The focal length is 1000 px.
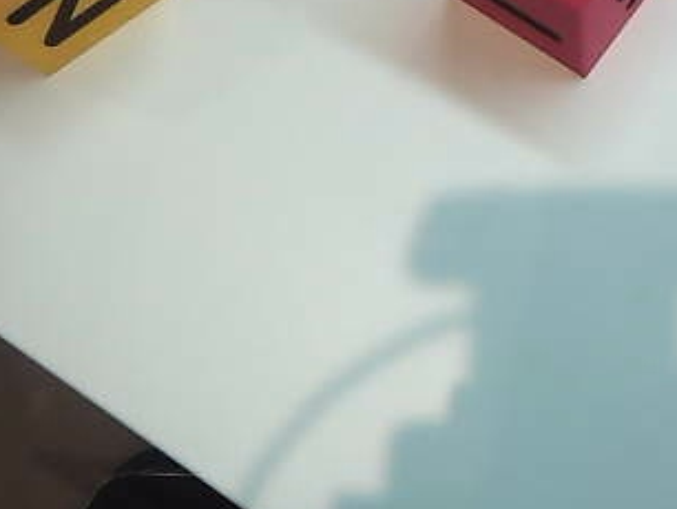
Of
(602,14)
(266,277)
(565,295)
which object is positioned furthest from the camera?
(266,277)

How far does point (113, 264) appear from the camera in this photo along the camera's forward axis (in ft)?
1.051

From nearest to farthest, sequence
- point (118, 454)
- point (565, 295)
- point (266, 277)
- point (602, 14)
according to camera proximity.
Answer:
point (602, 14) < point (565, 295) < point (266, 277) < point (118, 454)

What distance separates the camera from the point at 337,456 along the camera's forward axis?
293mm

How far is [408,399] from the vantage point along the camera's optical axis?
0.290 m

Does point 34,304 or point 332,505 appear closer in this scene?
point 332,505

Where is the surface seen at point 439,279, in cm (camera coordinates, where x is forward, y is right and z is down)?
(29.3, 2.9, 0.7)

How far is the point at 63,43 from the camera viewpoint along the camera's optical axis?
32.1 centimetres

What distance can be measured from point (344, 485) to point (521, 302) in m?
0.074

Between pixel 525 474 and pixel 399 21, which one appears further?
pixel 399 21

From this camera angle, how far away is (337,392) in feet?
0.970

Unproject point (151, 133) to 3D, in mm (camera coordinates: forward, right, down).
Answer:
(323, -60, -38)

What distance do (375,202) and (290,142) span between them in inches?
1.31

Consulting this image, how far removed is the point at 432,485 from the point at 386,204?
83 millimetres

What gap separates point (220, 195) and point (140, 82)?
0.047 meters

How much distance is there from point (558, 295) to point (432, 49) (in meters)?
0.083

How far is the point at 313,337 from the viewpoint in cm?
30.0

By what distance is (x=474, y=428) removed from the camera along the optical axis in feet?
0.932

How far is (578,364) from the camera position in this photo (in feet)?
0.917

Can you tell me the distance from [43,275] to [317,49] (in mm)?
114

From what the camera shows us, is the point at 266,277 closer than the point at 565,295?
No

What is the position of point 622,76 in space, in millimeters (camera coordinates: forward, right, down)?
(287, 81, -51)

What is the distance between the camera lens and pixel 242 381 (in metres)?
0.304
